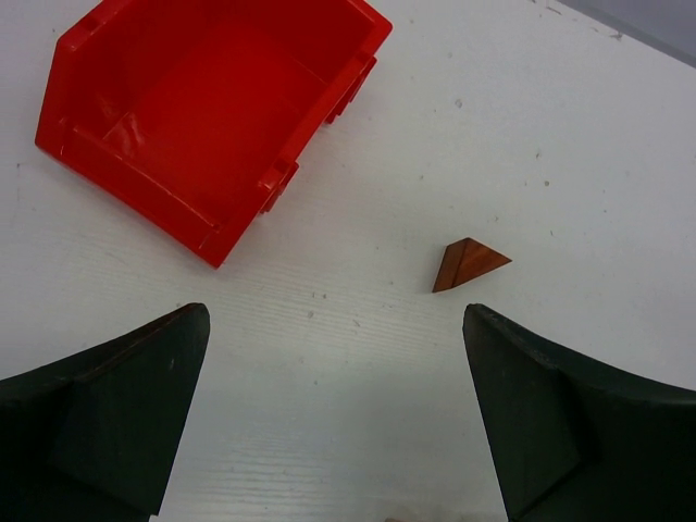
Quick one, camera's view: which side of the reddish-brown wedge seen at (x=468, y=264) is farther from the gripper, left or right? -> right
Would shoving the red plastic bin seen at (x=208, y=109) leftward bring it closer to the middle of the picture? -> no
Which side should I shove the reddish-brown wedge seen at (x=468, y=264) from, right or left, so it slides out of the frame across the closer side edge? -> left
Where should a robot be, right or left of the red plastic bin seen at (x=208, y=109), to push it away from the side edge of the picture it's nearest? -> left
